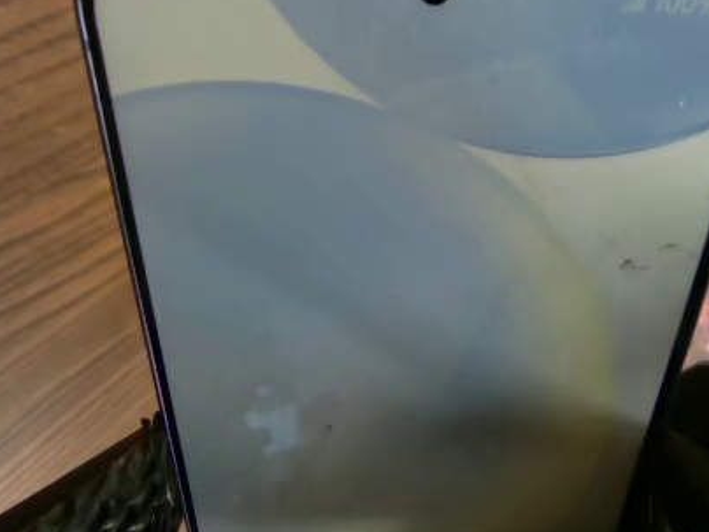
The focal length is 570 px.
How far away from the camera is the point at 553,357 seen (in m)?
0.076

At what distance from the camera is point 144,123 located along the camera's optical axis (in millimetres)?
67

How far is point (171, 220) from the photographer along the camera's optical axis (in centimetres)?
7.2

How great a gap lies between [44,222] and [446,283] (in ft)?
0.604

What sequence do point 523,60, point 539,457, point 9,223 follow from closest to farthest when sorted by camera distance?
point 523,60
point 539,457
point 9,223

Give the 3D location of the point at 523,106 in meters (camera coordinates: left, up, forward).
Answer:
(-0.019, 0.018, 0.062)

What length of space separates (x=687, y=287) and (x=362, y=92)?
4.8 centimetres

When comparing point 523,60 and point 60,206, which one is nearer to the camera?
point 523,60

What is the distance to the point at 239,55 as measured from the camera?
0.205 feet

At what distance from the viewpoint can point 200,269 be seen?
74mm

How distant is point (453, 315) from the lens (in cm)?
7.4

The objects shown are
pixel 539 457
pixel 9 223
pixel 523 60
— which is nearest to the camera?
pixel 523 60

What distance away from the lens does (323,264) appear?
0.073m

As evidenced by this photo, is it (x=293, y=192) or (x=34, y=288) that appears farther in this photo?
(x=34, y=288)

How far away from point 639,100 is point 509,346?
35 millimetres

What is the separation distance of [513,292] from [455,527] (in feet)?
0.143

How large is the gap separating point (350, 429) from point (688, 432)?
7.4 cm

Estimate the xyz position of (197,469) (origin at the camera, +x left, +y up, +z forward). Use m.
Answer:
(0.023, -0.031, 0.089)

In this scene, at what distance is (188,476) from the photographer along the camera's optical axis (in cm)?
9.0

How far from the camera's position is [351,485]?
0.292ft

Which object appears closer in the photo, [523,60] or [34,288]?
[523,60]

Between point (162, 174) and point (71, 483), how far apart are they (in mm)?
39

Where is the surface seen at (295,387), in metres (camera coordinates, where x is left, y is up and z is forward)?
(0.008, -0.017, 0.081)
